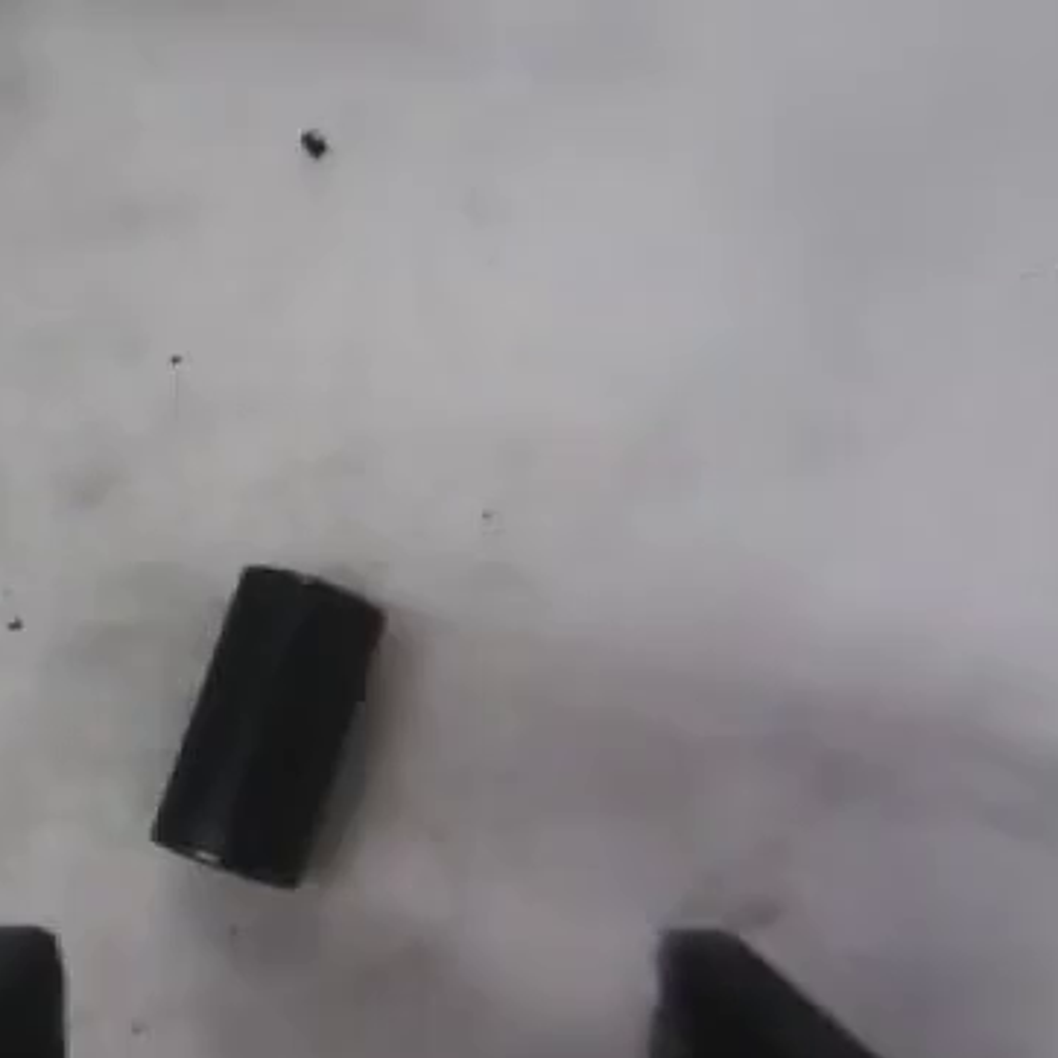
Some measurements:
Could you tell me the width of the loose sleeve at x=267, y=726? approx. 1.8 cm
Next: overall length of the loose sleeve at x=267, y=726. approx. 3.5 cm
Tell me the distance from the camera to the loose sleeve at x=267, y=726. approx. 16.2 cm
